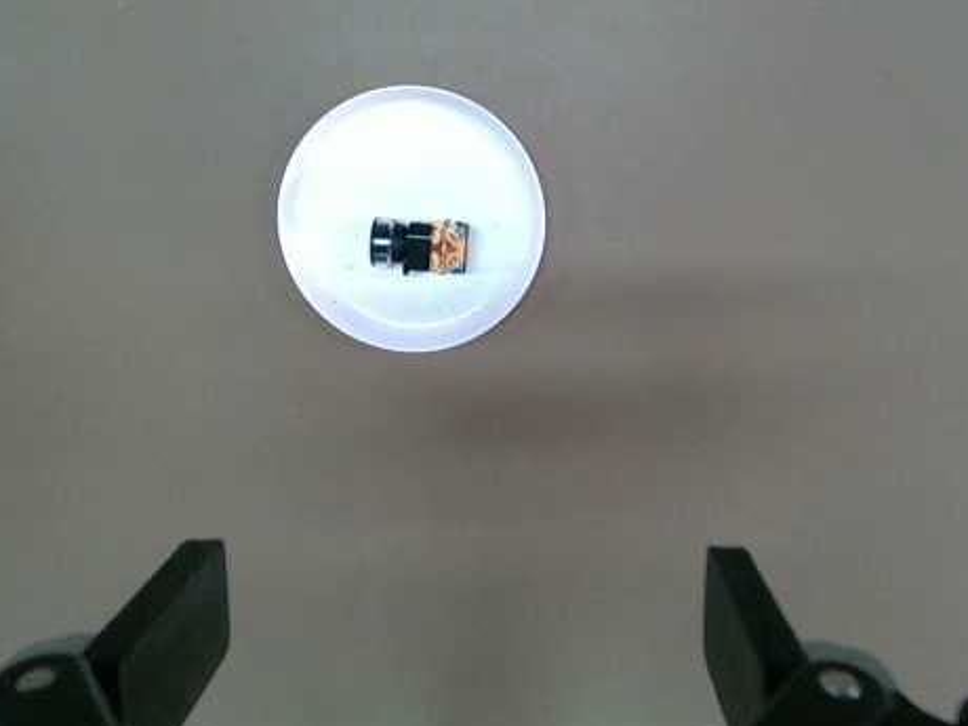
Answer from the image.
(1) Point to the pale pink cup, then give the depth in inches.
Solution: I can't find the pale pink cup in this picture.
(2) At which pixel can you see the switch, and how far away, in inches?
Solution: [411, 245], 21.9 in
